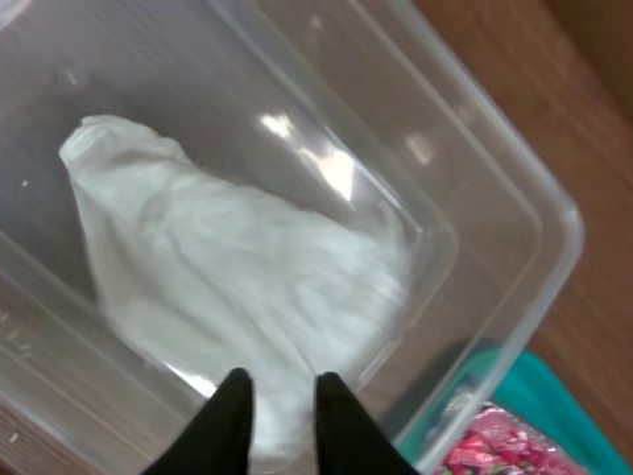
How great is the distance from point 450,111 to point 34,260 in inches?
10.25

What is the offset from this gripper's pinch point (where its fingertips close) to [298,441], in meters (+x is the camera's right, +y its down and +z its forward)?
(-0.003, 0.082, 0.147)

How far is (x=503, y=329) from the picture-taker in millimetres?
298

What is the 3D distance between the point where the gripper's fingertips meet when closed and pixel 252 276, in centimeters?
13.8

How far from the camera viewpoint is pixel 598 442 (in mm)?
308

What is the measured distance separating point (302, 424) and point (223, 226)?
0.396ft

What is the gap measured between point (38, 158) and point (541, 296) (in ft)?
1.06

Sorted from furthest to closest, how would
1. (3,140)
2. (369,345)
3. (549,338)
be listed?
(549,338) > (369,345) > (3,140)

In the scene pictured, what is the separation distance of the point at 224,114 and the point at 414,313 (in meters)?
0.17

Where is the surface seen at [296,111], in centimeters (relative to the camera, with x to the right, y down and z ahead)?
(-1.2, -7.3, 25.0)

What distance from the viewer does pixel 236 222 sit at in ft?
0.74

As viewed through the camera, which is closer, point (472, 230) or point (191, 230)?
point (191, 230)

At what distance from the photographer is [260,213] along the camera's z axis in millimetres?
231

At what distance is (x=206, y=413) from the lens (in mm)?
70

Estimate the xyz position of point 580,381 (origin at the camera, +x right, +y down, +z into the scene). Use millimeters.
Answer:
(191, 105, 322)

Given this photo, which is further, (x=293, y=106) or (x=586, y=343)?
(x=586, y=343)

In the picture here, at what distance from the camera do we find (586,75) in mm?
316

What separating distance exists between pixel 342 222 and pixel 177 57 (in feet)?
0.43

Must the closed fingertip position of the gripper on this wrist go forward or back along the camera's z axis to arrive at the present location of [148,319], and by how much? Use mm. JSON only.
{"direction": "forward", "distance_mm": 125}

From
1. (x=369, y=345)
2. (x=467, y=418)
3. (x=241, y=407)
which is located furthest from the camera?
(x=369, y=345)

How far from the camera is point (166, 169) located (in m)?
0.21

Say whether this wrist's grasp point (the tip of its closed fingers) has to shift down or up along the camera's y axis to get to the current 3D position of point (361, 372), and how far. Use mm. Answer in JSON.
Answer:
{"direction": "down", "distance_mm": 49}

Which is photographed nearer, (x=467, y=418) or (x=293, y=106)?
(x=467, y=418)

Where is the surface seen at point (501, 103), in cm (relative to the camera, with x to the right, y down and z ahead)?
(12.4, -9.0, 29.7)

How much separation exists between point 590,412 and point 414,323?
16.1 cm

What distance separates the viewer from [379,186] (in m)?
0.27

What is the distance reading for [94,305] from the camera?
0.22 meters
